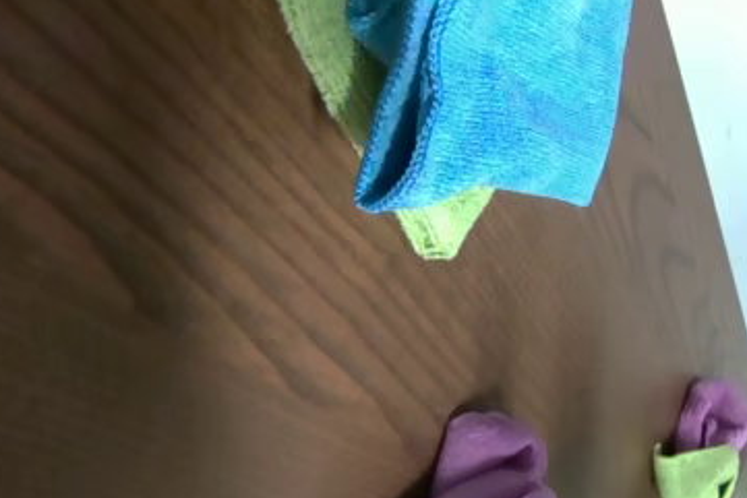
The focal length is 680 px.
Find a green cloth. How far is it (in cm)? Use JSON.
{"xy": [700, 472], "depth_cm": 69.9}
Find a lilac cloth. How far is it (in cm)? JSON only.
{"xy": [719, 420], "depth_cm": 74.8}
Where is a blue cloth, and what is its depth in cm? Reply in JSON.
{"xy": [487, 17], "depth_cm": 20.3}
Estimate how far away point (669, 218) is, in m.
0.57
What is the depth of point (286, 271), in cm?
25.1
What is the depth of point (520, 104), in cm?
23.0
